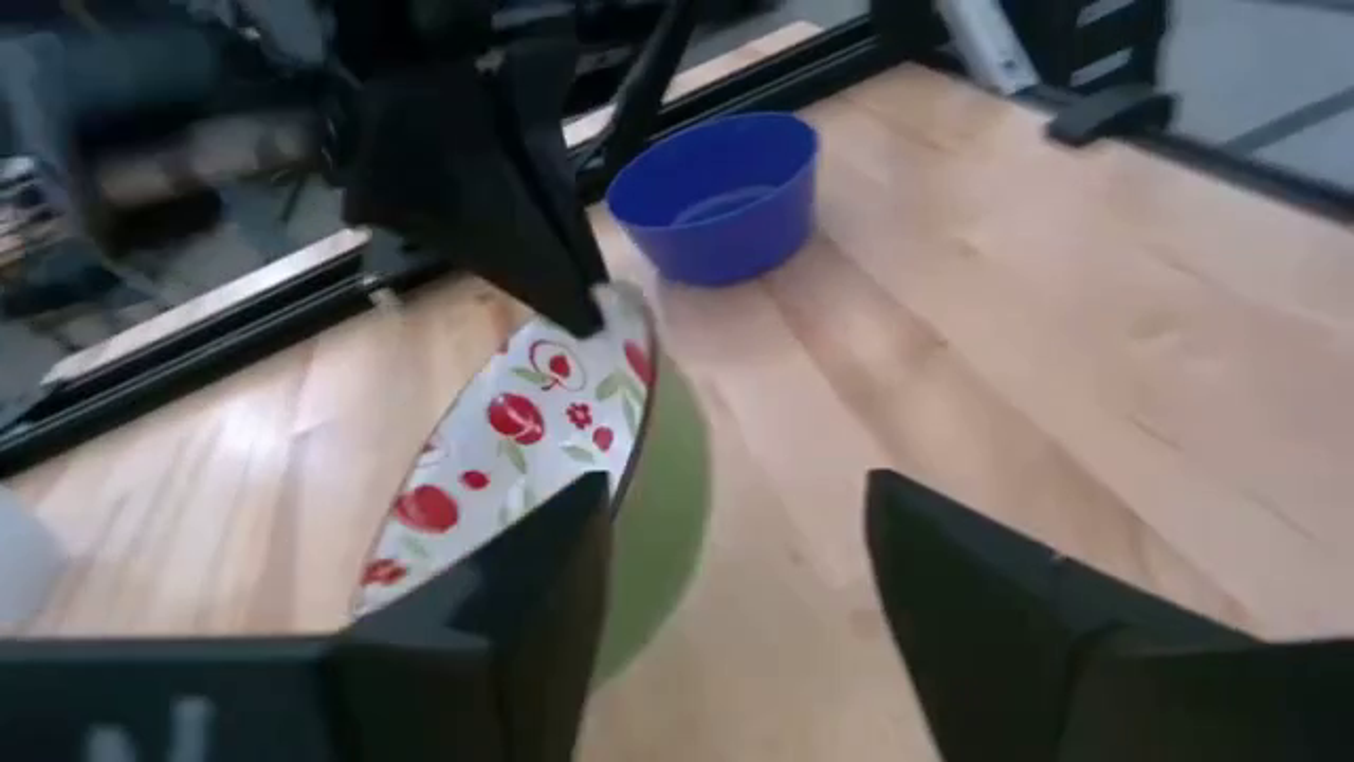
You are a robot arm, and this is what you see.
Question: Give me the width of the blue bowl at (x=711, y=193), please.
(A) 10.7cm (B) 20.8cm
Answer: (A)

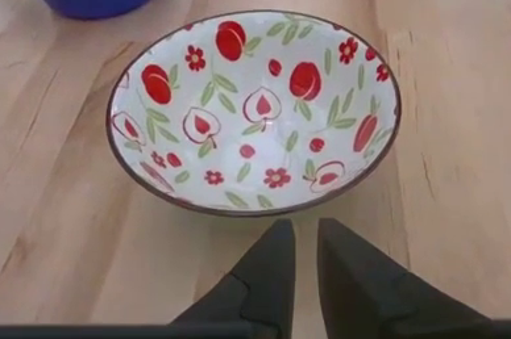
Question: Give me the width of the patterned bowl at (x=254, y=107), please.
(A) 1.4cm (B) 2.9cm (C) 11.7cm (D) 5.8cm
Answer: (C)

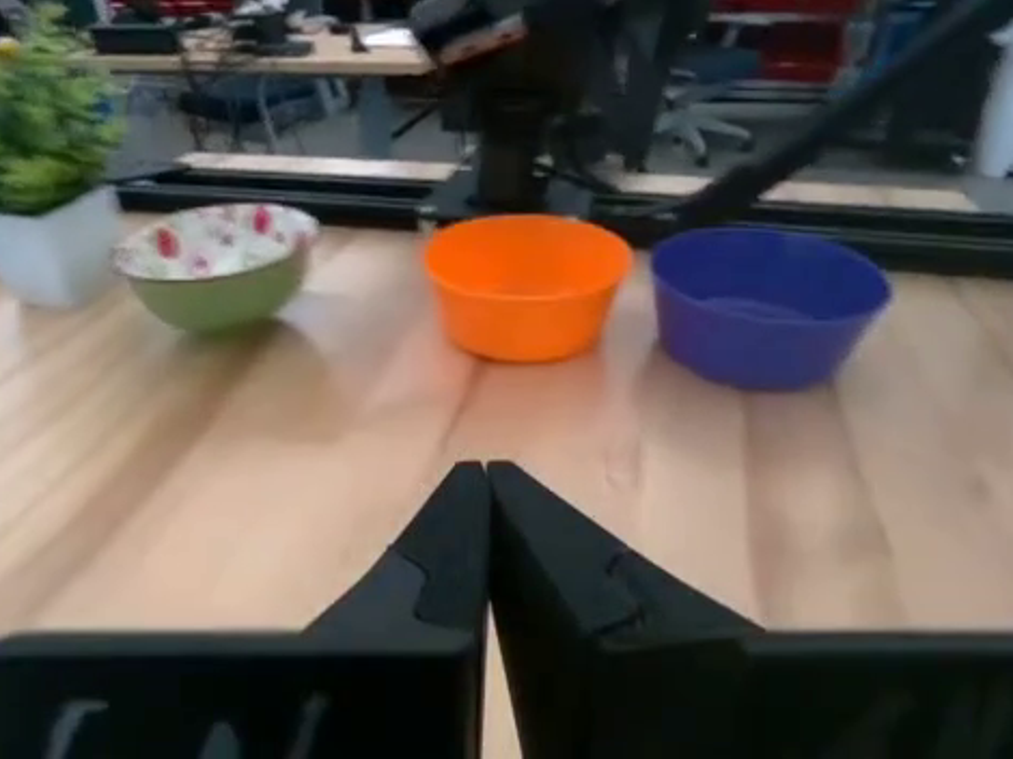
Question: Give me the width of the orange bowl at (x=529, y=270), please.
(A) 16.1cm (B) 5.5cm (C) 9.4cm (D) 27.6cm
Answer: (C)

